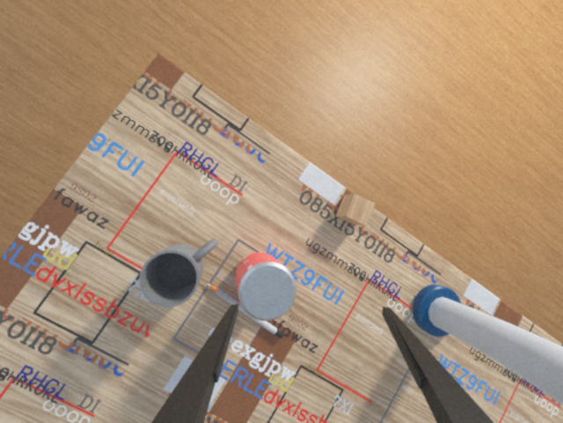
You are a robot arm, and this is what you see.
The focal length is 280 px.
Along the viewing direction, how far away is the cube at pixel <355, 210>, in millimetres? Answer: 455 millimetres.
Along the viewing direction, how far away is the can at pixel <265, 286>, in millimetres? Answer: 353 millimetres.
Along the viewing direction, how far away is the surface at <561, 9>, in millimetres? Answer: 1750 millimetres.
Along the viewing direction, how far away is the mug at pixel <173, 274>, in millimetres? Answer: 432 millimetres.
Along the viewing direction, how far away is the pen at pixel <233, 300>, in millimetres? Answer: 444 millimetres.
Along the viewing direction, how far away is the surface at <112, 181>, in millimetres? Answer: 421 millimetres.
